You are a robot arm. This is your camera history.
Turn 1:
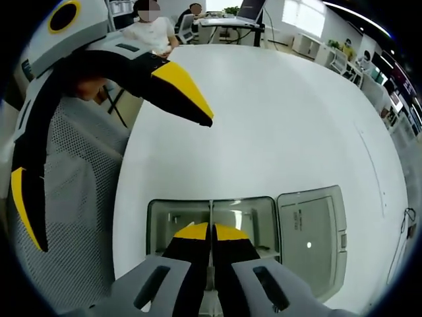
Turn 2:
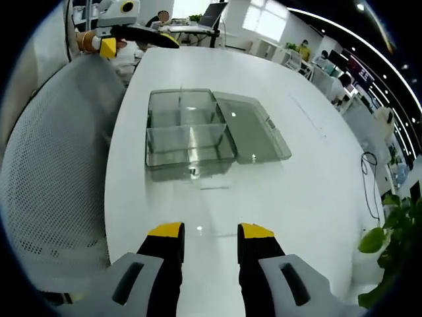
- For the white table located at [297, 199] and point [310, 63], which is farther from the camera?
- Point [310, 63] sits farther back.
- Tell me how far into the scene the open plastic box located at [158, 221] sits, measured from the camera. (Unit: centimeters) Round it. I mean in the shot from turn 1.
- It's 12 cm away.
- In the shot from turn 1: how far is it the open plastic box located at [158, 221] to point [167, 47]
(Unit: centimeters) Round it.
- They're about 124 cm apart.
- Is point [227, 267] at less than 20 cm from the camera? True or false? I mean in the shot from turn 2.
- true
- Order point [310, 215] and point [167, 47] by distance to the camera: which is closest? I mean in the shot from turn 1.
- The closer one is point [310, 215].
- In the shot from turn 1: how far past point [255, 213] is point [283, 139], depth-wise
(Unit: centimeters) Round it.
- It's 5 cm deeper.
